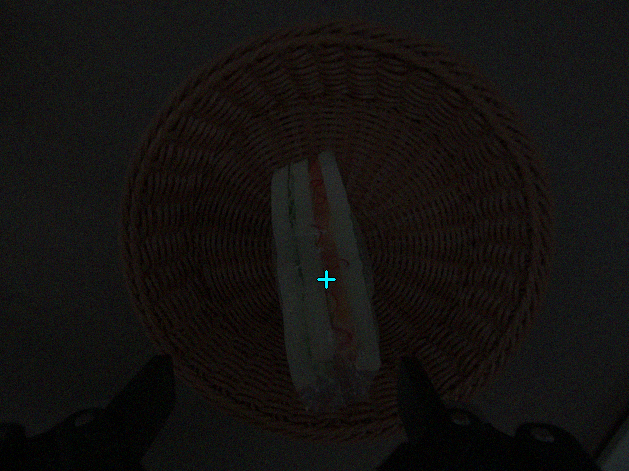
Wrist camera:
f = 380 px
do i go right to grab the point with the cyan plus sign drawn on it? yes
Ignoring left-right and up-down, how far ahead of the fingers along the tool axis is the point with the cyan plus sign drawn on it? 5.4 centimeters
